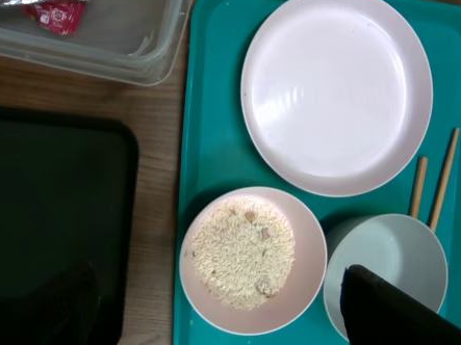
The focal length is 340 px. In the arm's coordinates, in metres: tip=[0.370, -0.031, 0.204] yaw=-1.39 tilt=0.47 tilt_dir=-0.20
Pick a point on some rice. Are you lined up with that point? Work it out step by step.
Rice: pixel (242, 247)
Spot straight below the gripper: (176, 192)
Offset right in the image ≈ 0.057 m
Offset up in the image ≈ -0.047 m
Image right, in the arm's axes = (cos(yaw), sin(yaw)) = (cos(-1.39), sin(-1.39)) = (0.180, -0.984)
Image up, in the arm's axes = (-sin(yaw), cos(yaw)) = (0.984, 0.180)
Move = offset right · image right + offset up · image up = 0.057 · (0.180, -0.984) + (-0.047) · (0.984, 0.180) = (-0.036, -0.065) m
Goal = tip + move = (0.370, -0.031) + (-0.036, -0.065) = (0.334, -0.096) m
Length of the move = √((-0.036)² + (-0.065)²) = 0.074 m
Lined up (within 0.02 m)? 0.074 ≥ 0.02, so no
